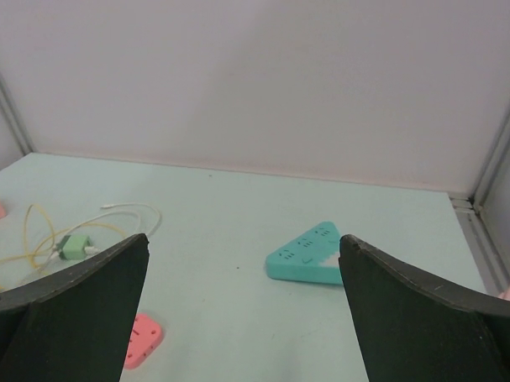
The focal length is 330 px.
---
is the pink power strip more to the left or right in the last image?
left

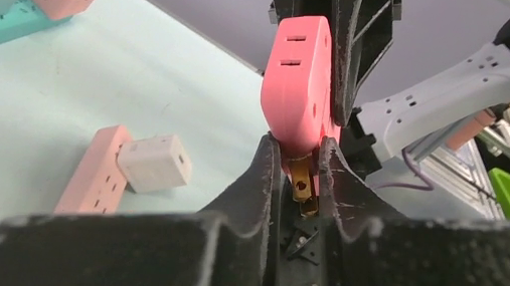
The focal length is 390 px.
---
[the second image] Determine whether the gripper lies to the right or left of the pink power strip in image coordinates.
right

